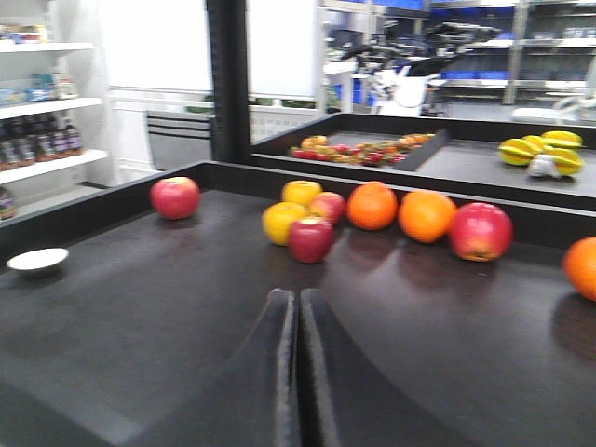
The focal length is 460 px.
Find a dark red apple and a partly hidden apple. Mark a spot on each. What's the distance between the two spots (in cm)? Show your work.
Dark red apple: pixel (480, 233), depth ≈ 73.0 cm
Partly hidden apple: pixel (174, 196), depth ≈ 93.6 cm
Difference across the image ≈ 54.1 cm
Depth difference = 93.6 − 73.0 = 20.6 cm
Distance = √(difference across the image² + depth difference²) = √(54.1² + 20.6²) = 57.9 cm
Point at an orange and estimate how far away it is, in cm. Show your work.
Position in the image: (426, 211)
Opposite edges: (401, 206), (450, 224)
Apparent size = √((450 − 401)² + (224 − 206)²) = 52 px
Actual size ≈ 9.1 cm
Distance from the camera = focal length × actual size ÷ apparent size = 460 × 9.1 ÷ 52 = 80.5 cm
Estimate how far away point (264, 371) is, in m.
0.081
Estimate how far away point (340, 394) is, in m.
0.074
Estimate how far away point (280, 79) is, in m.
1.799
